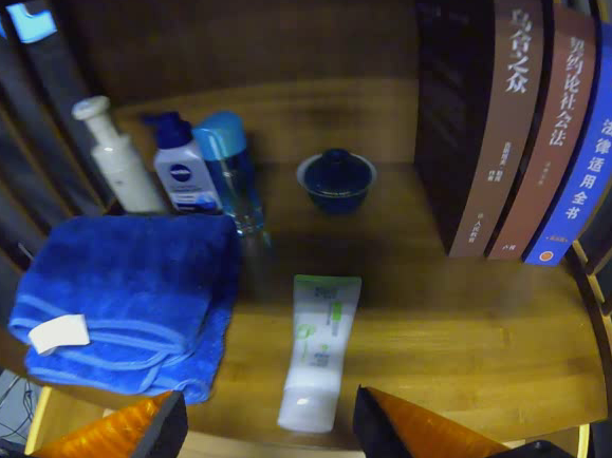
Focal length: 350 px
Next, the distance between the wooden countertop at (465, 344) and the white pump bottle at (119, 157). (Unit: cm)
Estimated: 38.0 cm.
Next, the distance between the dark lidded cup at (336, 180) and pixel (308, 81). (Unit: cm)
Estimated: 14.1 cm.
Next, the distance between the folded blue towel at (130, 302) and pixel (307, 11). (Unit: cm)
Estimated: 35.9 cm.
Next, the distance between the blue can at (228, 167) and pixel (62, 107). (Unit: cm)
Estimated: 24.5 cm.
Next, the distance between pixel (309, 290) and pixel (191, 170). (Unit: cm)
Estimated: 18.5 cm.
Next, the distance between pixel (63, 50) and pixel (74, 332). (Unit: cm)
Estimated: 37.3 cm.
